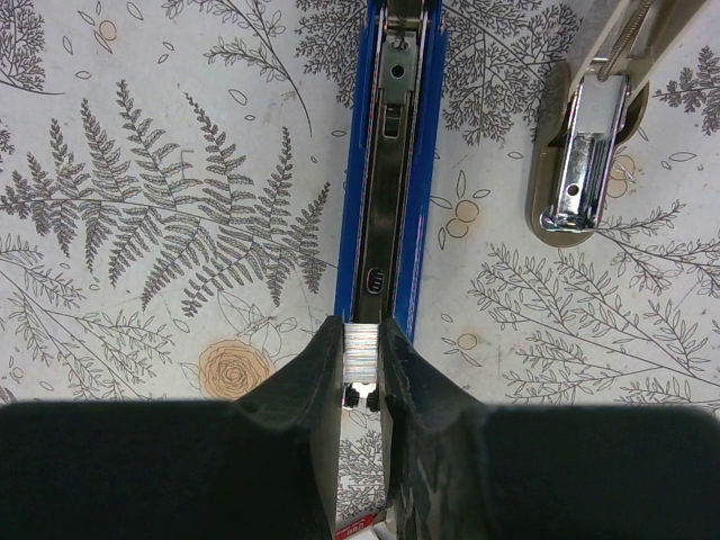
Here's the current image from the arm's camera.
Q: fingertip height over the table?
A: about 4.8 centimetres
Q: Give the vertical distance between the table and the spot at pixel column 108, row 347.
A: about 0.0 centimetres
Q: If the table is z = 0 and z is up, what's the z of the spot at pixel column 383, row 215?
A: about 3.6 centimetres
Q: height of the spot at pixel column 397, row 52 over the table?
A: about 2.9 centimetres
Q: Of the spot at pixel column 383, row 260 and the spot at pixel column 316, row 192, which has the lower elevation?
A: the spot at pixel column 316, row 192
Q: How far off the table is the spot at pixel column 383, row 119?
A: about 3.0 centimetres
